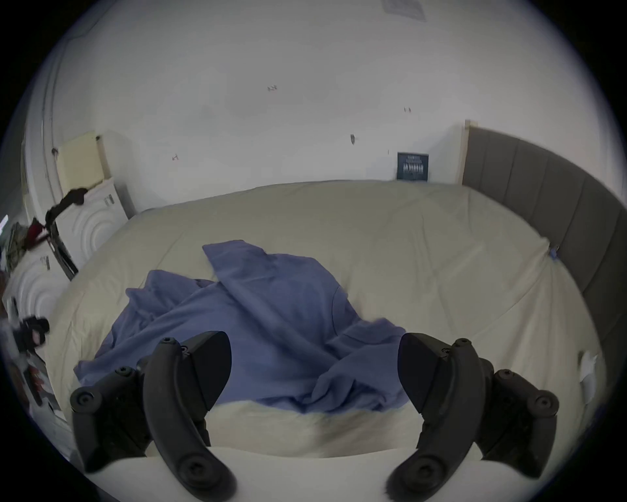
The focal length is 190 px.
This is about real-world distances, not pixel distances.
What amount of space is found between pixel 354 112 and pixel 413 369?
36.36 inches

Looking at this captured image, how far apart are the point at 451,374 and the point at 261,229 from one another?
523mm

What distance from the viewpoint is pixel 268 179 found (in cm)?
89.1

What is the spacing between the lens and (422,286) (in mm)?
289

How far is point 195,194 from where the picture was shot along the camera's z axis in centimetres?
96.0

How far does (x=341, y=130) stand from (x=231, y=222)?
0.628m

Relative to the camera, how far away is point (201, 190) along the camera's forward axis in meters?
0.941

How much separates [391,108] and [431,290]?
0.822 meters

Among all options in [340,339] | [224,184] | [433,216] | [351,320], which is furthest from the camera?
[224,184]

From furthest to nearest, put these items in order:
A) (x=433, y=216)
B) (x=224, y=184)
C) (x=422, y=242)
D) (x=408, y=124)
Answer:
(x=224, y=184), (x=408, y=124), (x=433, y=216), (x=422, y=242)

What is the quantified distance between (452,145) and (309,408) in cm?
114.8

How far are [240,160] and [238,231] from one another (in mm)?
537

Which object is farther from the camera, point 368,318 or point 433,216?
point 433,216

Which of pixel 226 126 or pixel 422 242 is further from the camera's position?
pixel 226 126

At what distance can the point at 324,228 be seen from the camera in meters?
0.479

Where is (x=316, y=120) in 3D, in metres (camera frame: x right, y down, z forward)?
(0.012, -0.594, 0.712)

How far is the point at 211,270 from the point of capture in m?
0.389

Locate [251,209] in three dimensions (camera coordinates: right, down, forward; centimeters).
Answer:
(-23.4, -15.8, 66.1)

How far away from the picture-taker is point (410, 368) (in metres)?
0.070

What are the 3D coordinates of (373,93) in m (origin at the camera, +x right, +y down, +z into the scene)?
(0.270, -0.706, 0.608)

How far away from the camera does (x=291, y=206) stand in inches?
24.52

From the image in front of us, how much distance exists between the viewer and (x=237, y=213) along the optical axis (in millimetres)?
640
